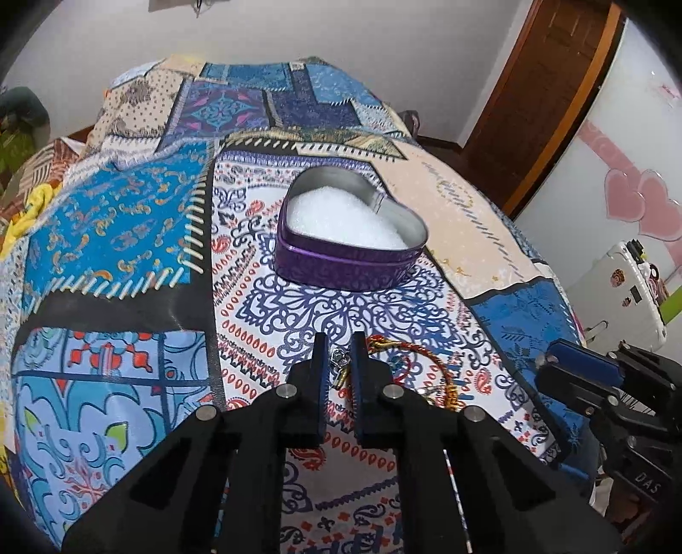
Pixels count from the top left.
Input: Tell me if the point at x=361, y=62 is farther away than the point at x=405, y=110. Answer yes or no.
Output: no
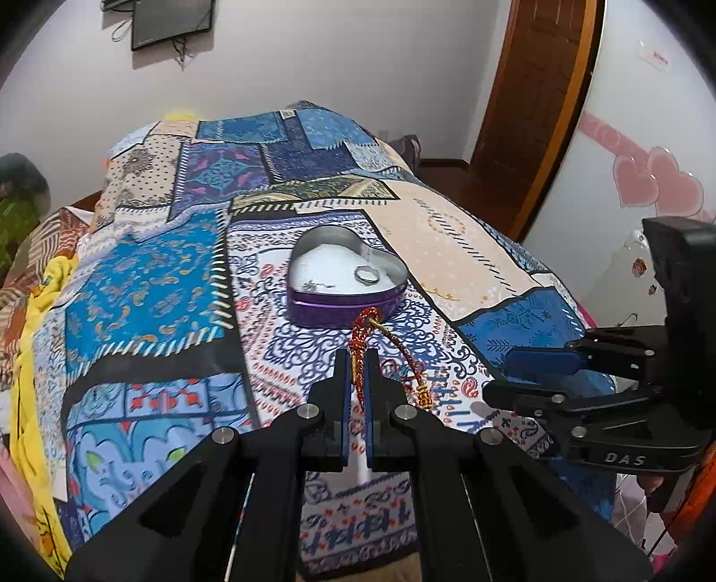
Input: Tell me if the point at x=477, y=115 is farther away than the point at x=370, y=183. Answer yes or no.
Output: yes
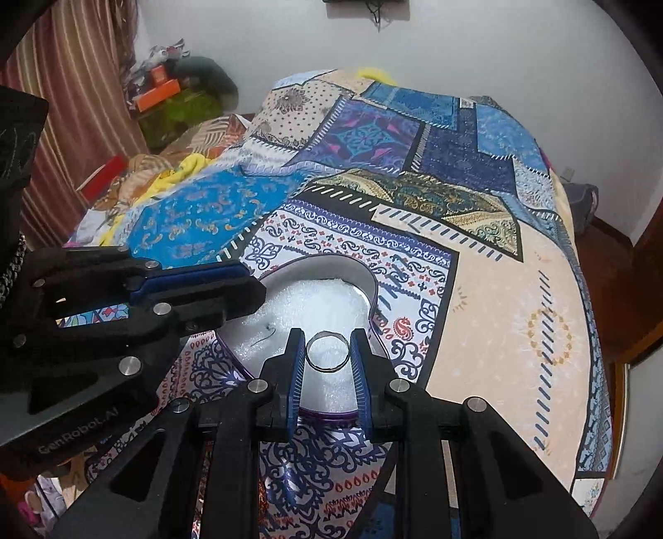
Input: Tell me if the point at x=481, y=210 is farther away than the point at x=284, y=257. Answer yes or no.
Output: yes
